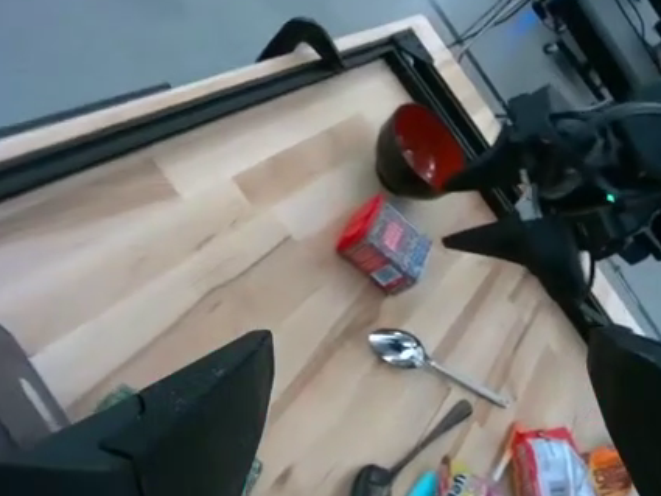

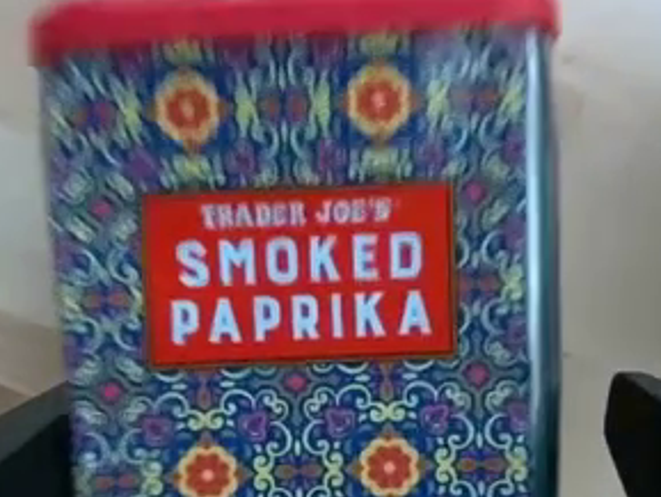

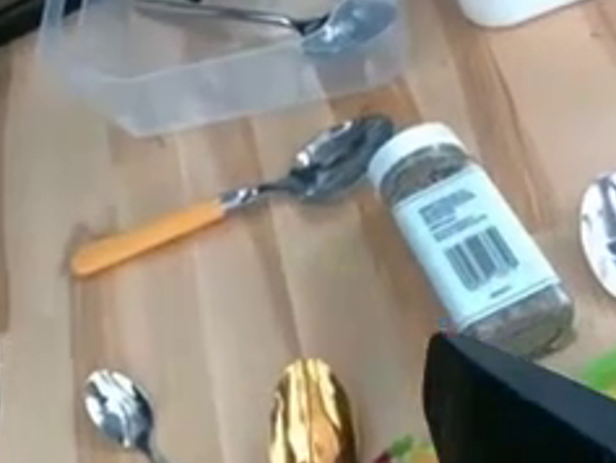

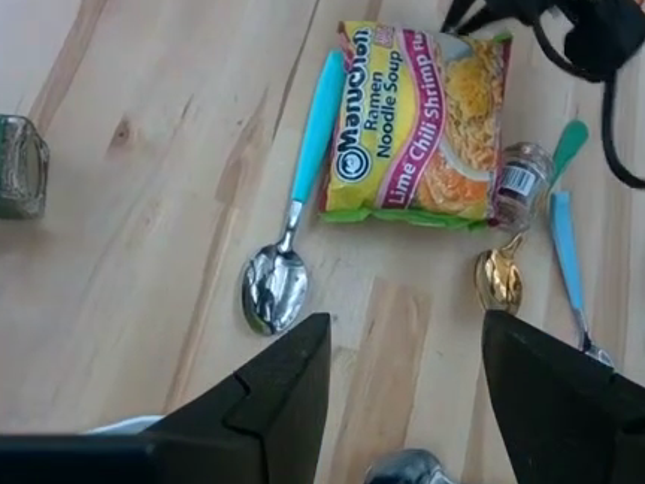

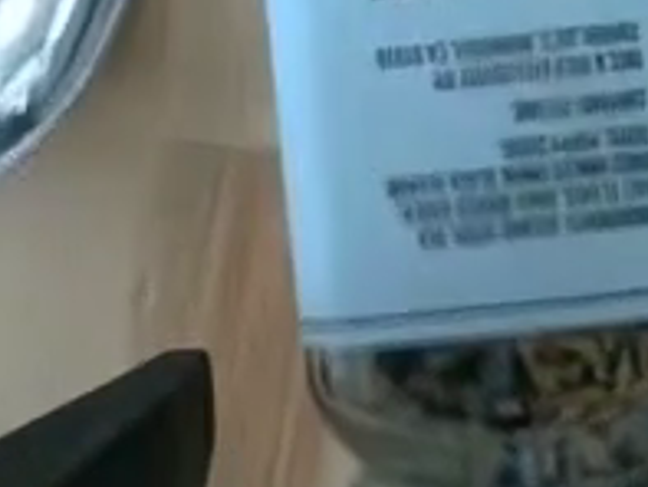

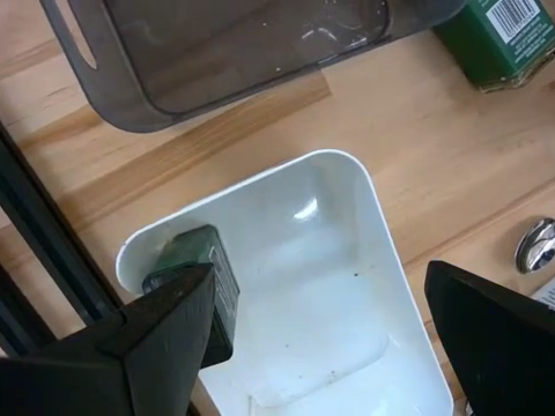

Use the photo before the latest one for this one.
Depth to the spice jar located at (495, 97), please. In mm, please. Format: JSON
{"value_mm": 90}
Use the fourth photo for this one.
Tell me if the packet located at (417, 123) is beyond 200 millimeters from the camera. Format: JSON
{"value": true}
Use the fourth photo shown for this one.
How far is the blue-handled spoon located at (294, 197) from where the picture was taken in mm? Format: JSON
{"value_mm": 300}
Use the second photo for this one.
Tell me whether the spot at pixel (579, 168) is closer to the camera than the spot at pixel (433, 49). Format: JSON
{"value": false}
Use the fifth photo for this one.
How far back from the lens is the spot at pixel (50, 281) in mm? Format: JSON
{"value_mm": 142}
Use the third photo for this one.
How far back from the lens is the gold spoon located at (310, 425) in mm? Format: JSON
{"value_mm": 360}
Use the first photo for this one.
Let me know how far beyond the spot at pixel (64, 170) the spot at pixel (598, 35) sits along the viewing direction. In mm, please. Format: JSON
{"value_mm": 576}
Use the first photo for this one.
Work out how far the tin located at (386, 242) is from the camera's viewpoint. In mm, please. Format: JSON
{"value_mm": 492}
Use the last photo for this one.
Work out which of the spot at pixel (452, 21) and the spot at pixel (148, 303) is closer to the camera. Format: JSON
{"value": "spot at pixel (148, 303)"}
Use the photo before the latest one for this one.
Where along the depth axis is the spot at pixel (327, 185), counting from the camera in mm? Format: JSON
{"value_mm": 94}
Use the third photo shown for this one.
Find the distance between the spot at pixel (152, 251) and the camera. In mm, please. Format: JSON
{"value_mm": 462}
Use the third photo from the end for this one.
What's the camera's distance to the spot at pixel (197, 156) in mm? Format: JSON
{"value_mm": 301}
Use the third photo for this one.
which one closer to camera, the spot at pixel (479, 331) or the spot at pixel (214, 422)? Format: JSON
{"value": "spot at pixel (479, 331)"}
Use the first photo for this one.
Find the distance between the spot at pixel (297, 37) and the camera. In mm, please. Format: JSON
{"value_mm": 583}
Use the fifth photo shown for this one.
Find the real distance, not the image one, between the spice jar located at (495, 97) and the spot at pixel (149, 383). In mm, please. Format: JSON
{"value_mm": 41}
